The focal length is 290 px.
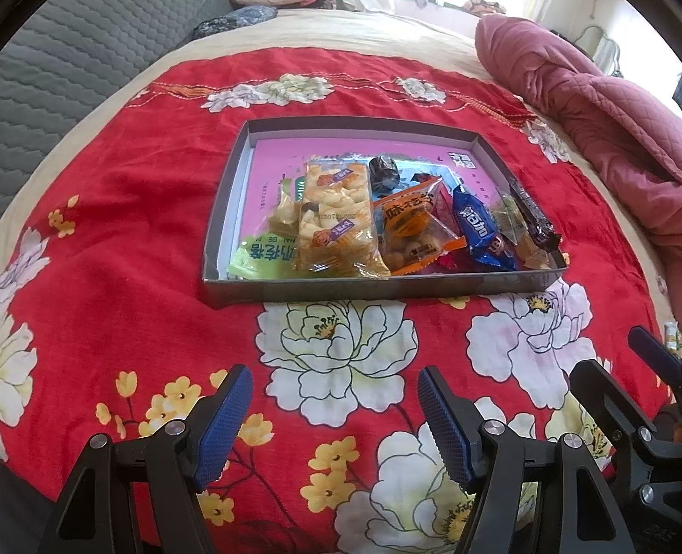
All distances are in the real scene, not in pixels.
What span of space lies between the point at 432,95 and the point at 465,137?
179 millimetres

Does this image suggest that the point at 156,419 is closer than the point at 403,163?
Yes

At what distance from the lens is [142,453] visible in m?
0.059

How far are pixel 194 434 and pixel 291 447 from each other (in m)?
0.097

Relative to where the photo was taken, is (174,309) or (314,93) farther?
(314,93)

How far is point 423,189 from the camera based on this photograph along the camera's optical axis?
8.27 inches

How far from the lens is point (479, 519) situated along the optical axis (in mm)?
40

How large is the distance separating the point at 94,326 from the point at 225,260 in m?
0.126

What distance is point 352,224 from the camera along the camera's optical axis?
17.8cm

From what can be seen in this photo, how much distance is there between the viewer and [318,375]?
0.178 m

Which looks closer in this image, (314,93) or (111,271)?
(111,271)

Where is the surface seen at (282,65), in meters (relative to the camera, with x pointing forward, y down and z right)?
(0.449, -0.421, -0.112)

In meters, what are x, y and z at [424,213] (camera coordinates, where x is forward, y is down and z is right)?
(0.194, -0.045, 0.058)

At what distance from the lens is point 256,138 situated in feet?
1.012

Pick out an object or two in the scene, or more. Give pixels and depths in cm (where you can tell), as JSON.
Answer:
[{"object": "dark bar", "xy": [531, 212], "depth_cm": 21.3}, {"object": "blue Oreo pack", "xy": [482, 231], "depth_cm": 20.4}, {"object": "orange pack", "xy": [416, 229], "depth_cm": 20.0}, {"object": "crumpled pink quilt", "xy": [601, 114]}, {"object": "rice cracker pack", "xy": [337, 219], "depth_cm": 17.9}, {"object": "shallow grey box", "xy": [232, 198], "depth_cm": 24.3}]

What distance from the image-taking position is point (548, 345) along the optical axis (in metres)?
0.199

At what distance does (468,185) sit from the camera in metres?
0.301

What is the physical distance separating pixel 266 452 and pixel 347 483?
1.99 inches
